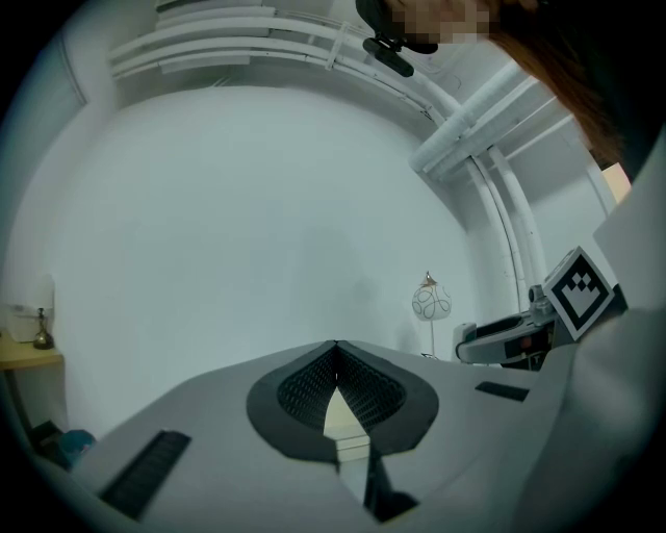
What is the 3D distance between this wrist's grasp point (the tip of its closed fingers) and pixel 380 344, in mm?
575

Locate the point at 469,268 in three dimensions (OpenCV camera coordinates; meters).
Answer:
(1.023, 0.012, 0.960)

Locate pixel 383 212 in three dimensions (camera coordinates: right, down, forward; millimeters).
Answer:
(254, -272, 753)

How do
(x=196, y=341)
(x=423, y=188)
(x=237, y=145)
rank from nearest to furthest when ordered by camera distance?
(x=196, y=341) < (x=237, y=145) < (x=423, y=188)

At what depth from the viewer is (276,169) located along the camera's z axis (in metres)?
0.608

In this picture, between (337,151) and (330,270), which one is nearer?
(330,270)

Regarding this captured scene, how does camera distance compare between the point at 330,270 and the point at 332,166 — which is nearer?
the point at 330,270

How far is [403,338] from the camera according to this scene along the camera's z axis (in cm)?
63.0

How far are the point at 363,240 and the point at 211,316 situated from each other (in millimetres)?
642

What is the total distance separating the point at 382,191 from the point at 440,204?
1.873ft

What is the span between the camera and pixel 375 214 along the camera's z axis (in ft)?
2.389

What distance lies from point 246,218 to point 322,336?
513 mm

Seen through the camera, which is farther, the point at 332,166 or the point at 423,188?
the point at 423,188

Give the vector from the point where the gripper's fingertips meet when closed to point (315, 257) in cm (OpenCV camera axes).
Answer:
(-7.3, -8.7, 47.2)

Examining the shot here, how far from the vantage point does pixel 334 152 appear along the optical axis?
29.39 inches

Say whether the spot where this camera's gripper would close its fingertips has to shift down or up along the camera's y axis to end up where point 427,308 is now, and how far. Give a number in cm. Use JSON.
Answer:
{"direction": "down", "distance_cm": 7.7}

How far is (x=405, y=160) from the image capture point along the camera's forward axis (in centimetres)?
97.4

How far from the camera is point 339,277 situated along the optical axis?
59.5 cm

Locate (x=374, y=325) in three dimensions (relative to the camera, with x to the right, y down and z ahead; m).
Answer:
(0.164, 0.237, 0.598)

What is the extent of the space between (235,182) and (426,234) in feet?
3.289

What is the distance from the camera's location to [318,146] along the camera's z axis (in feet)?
2.364

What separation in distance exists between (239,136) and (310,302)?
0.870 meters

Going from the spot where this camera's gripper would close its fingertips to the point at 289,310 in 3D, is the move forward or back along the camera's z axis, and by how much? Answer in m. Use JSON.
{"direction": "forward", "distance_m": 0.399}

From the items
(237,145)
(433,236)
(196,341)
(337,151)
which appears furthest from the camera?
(433,236)

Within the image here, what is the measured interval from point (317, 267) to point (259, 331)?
11.84 inches

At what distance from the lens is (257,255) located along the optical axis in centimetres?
51.3

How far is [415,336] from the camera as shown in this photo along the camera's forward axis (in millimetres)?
655
